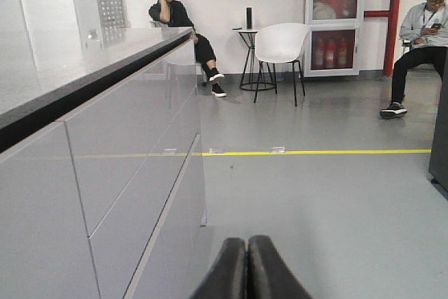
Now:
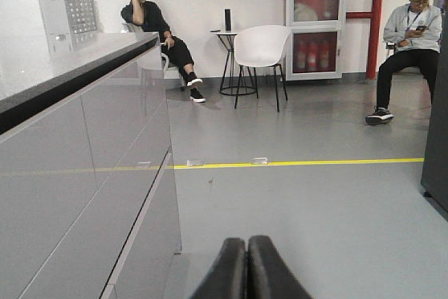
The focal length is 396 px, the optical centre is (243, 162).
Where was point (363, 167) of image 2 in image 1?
[375, 157]
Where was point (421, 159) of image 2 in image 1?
[430, 149]
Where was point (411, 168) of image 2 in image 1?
[422, 158]
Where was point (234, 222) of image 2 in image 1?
[253, 201]
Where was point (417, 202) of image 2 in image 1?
[424, 188]
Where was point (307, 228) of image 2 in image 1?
[320, 208]
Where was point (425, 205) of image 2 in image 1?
[431, 190]
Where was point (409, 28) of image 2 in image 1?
[424, 26]
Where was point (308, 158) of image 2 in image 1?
[323, 148]
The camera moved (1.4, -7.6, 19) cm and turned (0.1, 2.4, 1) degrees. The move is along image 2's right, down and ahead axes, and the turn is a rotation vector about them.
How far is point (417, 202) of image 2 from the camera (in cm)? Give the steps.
Same point in image 1: (424, 188)
Lens distortion: small
Without the rotation = (424, 188) rotated by (-0.1, -2.4, -1) degrees = (405, 185)
Disparity in y = 185 − 202 = -17 px
Pixels from centre = 185 − 162 = 23 px
Depth = (focal length × move down − pixels from centre × move ahead) ÷ disparity = (396 × (-7.6) − 23 × 19) ÷ (-17) = (-3009.6 − 437) ÷ (-17) = -3446.6 ÷ (-17) = 202.7 cm
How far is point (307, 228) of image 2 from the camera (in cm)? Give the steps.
Same point in image 1: (320, 208)
Lens distortion: small
Without the rotation = (320, 208) rotated by (-0.1, -2.4, -1) degrees = (304, 207)
Disparity in y = 207 − 228 = -21 px
Pixels from centre = 207 − 162 = 45 px
Depth = (focal length × move down − pixels from centre × move ahead) ÷ disparity = (396 × (-7.6) − 45 × 19) ÷ (-21) = (-3009.6 − 855) ÷ (-21) = -3864.6 ÷ (-21) = 184.0 cm
